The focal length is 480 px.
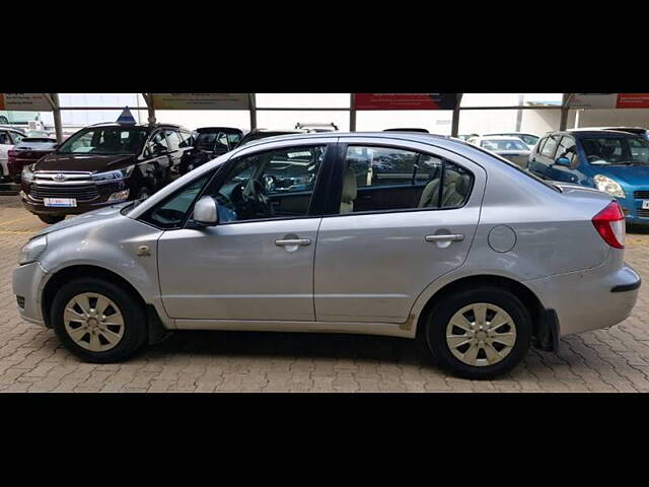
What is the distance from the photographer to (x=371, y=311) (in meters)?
3.27

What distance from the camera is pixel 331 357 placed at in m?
3.69

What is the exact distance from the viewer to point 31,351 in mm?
3812

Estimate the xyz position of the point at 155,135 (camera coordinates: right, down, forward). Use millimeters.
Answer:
(-3245, -2076, 9312)

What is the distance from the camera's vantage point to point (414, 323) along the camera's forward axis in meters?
3.26

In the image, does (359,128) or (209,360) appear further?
(359,128)

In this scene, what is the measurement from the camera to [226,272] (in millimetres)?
3309

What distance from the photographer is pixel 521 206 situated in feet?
10.2

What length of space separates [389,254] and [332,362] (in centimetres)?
100

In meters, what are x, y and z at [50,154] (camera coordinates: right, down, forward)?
(-4.95, -1.60, 8.75)

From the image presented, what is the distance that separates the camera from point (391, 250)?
3.13 m

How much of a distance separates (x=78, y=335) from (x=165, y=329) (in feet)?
2.06

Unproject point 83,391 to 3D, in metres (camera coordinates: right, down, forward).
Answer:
(-1.60, 0.98, 3.22)

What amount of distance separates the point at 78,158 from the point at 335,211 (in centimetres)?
664

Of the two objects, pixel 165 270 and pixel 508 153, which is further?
pixel 508 153

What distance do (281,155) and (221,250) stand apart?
0.82 metres

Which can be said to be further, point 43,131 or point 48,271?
point 43,131

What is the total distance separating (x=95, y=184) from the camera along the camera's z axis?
768cm

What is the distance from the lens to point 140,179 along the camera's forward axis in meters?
8.39

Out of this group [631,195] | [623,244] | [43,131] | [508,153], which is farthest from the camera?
[43,131]

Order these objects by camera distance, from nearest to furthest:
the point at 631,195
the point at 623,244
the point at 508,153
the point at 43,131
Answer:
1. the point at 623,244
2. the point at 631,195
3. the point at 508,153
4. the point at 43,131

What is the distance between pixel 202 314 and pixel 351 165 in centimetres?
148

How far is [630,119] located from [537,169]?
11.9 m
